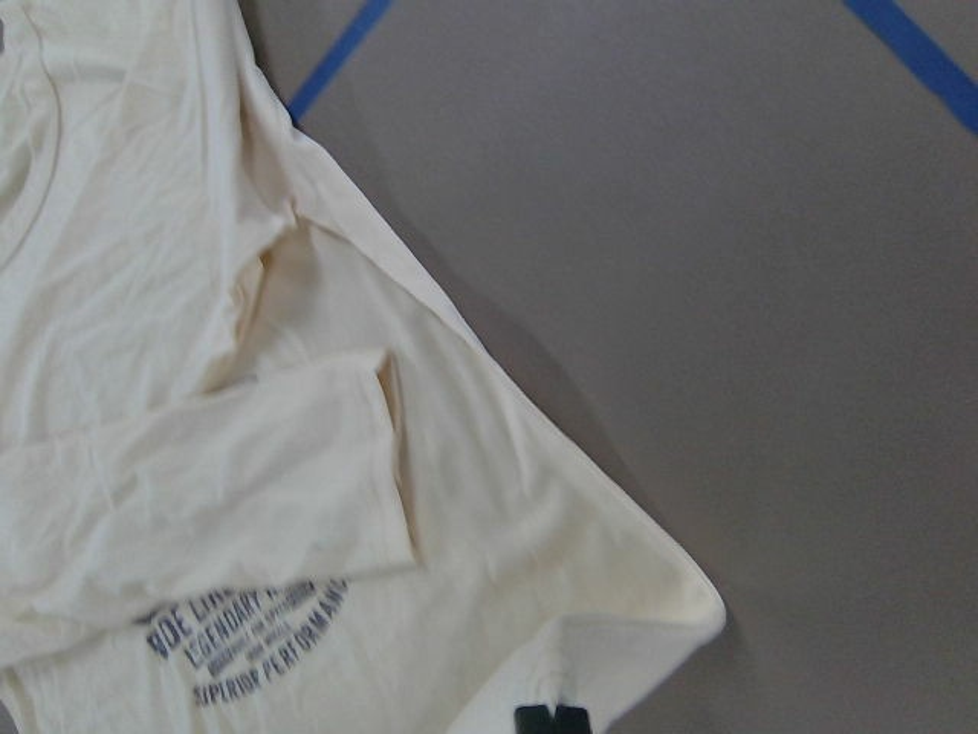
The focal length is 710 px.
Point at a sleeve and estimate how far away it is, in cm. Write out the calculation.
Location: (249, 485)
Endpoints: (169, 407), (214, 585)
Apparent size = sqrt((214 - 169)^2 + (585 - 407)^2) = 184 px
True size ≈ 9.1 cm
Depth = focal length * true size / apparent size = 710 * 9.1 / 184 = 35.1 cm
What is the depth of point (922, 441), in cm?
22.8
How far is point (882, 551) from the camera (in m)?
0.235
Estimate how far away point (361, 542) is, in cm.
31.3
